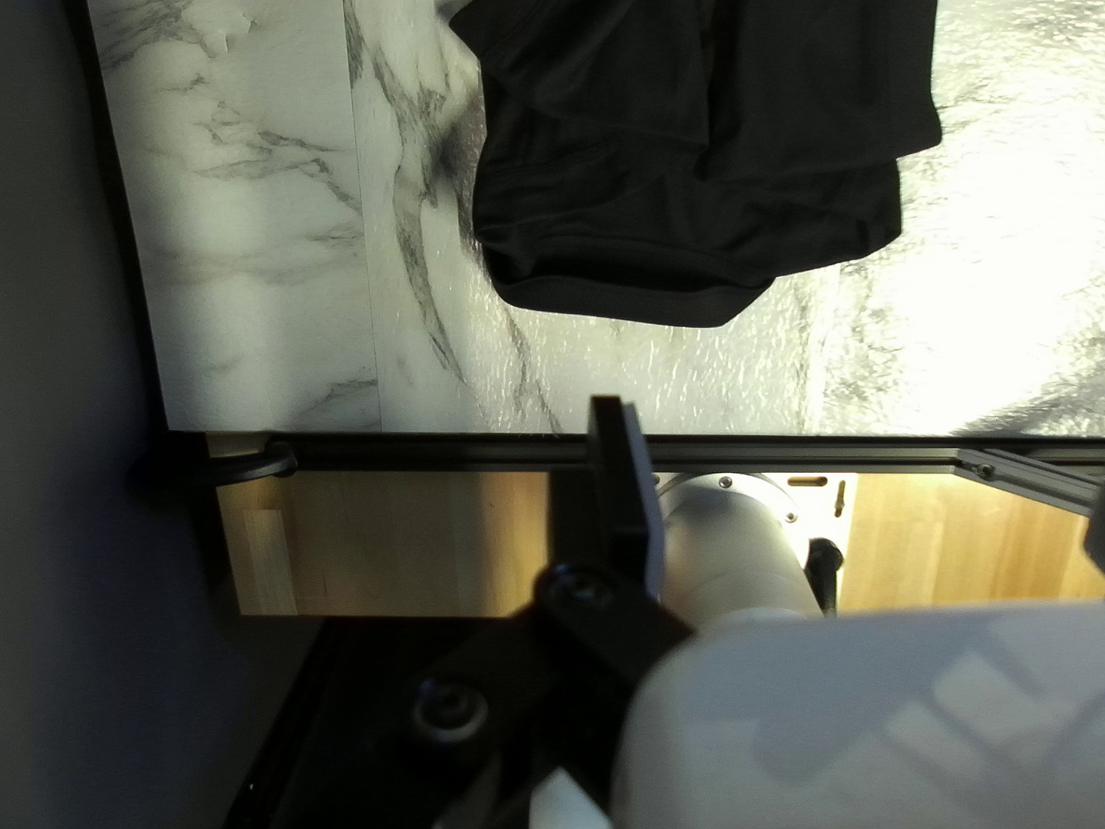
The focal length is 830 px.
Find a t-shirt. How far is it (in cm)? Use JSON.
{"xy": [707, 122], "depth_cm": 48.0}
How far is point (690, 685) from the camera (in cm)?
7.2
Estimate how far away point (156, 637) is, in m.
0.63
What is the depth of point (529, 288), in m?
0.52
